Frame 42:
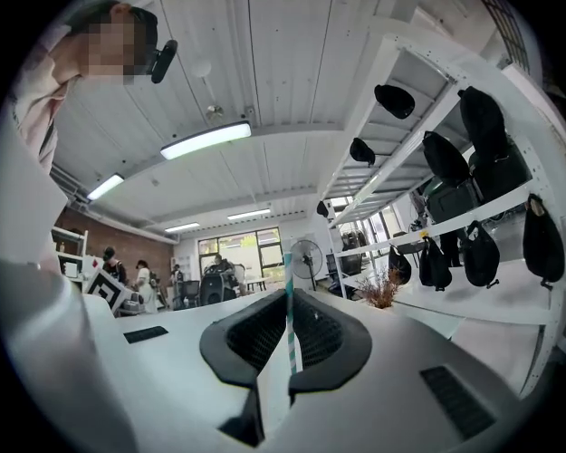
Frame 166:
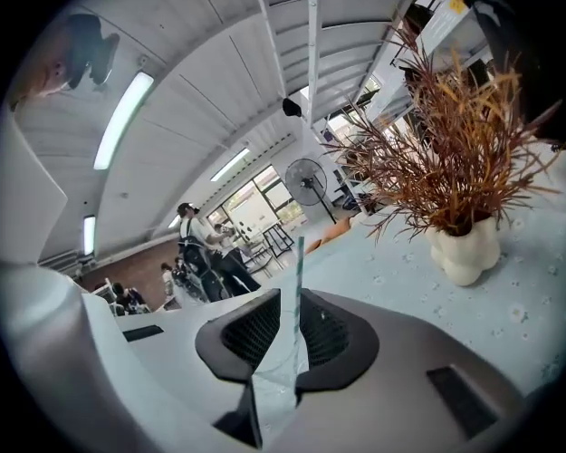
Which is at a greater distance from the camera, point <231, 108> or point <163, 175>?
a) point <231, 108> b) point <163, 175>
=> b)
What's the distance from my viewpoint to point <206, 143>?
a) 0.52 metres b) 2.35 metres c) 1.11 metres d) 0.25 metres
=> b)
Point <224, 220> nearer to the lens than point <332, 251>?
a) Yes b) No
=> b)
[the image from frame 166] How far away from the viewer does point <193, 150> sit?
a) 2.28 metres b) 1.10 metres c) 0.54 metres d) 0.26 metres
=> a)
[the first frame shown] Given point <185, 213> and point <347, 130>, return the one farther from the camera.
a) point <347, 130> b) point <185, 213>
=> b)
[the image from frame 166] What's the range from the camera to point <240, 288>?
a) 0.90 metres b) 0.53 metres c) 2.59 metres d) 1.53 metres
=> d)
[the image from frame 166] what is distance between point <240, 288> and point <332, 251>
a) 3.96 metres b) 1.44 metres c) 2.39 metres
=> b)
